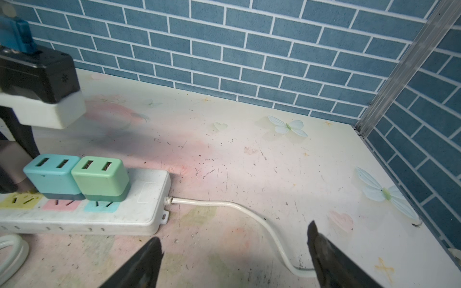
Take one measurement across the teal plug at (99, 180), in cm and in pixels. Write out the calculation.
Real size ≈ 4.9 cm
Opposite edges: (99, 201), (101, 157)
Size in pixels = √((101 − 99)² + (201 − 157)²) = 44 px
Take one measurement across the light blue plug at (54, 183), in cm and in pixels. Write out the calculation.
Real size ≈ 4.8 cm
Opposite edges: (54, 154), (54, 199)
Size in pixels = 199 − 154 = 45 px
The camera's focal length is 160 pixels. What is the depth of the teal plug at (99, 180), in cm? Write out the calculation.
Depth = focal length × real size / size in pixels = 160 × 4.9 / 44 = 17.8 cm
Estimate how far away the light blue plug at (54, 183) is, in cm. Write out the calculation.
Depth = focal length × real size / size in pixels = 160 × 4.8 / 45 = 17.1 cm
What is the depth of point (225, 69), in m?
0.506
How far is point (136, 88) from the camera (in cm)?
48.4
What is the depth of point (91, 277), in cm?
16.6
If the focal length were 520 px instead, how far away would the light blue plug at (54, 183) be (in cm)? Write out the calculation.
Depth = focal length × real size / size in pixels = 520 × 4.8 / 45 = 55.5 cm
